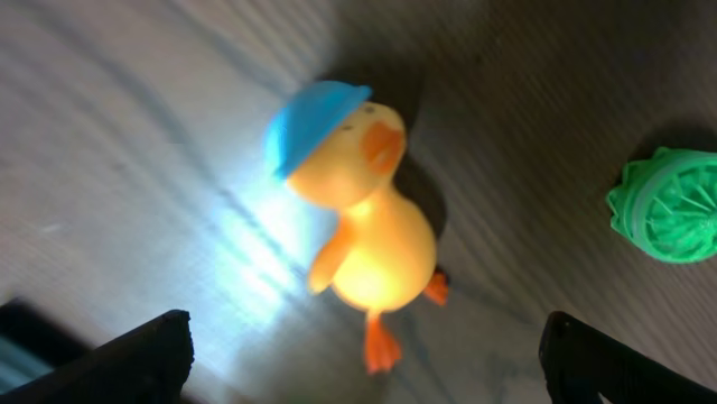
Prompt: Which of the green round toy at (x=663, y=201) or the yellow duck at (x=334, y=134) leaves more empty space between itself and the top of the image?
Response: The green round toy

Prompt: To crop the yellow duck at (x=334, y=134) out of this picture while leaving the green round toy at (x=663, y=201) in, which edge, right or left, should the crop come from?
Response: Left

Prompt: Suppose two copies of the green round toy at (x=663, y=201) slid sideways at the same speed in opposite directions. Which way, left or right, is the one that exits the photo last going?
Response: Left

